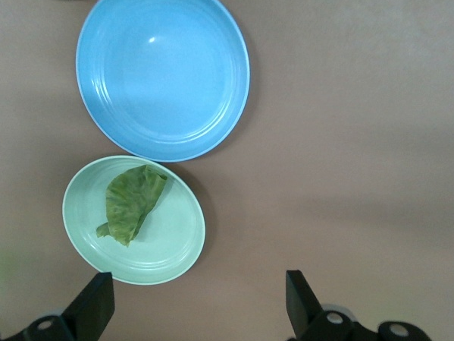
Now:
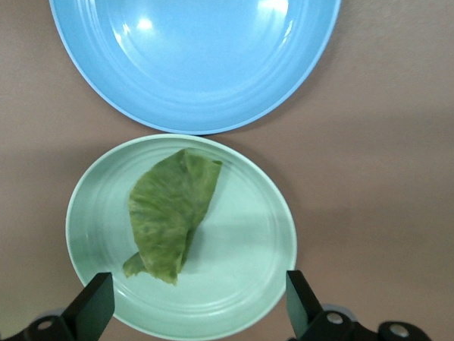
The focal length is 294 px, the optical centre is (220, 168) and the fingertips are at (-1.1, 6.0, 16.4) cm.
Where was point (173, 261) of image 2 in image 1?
[128, 232]
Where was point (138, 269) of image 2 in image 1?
[105, 233]
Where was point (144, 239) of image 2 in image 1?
[112, 215]
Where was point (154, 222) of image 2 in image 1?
[121, 206]
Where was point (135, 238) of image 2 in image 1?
[106, 213]
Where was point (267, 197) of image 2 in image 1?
[193, 204]
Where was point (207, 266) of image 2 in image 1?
[150, 239]
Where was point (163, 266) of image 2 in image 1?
[121, 234]
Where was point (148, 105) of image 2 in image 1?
[127, 136]
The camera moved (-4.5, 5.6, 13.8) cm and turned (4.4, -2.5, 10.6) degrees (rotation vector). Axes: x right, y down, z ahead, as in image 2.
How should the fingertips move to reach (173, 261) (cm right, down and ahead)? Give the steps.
In image 1: (128, 232)
Lens distortion: small
With the camera's turn undone = (128, 232) rotated by (-4.4, 2.5, -10.6) degrees = (155, 270)
Parallax in x = 155 − 173 = -18 px
Pixels from centre = 155 − 220 = -65 px
Depth = (focal length × move right − pixels from centre × move ahead) / parallax = (294 × (-4.5) − (-65) × 13.8) / (-18) = (-1323 − (-897)) / (-18) = -426 / (-18) = 23.7 cm
Right of the camera = (x − centre x) × depth / focal length = (173 − 220) × 23.7 / 294 = -3.8 cm
Down from the camera = (y − centre y) × depth / focal length = (261 − 168) × 23.7 / 294 = 7.5 cm
Offset = (right, down, depth) − fingertips = (-3.8, 7.5, 23.7) − (-1.1, 6.0, 16.4) = (-2.7, 1.5, 7.3) cm
Would the fingertips close on that exact spot? no
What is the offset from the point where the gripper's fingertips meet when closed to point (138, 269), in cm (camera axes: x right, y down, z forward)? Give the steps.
In image 1: (105, 233)
Lens distortion: small
With the camera's turn undone = (105, 233) rotated by (-4.4, 2.5, -10.6) degrees = (133, 275)
Parallax in y = 275 − 269 = 6 px, too small to triangulate
Depth ≈ 26.9 cm
Right of the camera = (x − centre x) × depth / focal length = (138 − 220) × 26.9 / 294 = -7.5 cm
Down from the camera = (y − centre y) × depth / focal length = (269 − 168) × 26.9 / 294 = 9.2 cm
Offset = (right, down, depth) − fingertips = (-7.5, 9.2, 26.9) − (-1.1, 6.0, 16.4) = (-6.4, 3.2, 10.5) cm
Would the fingertips close on that exact spot? no
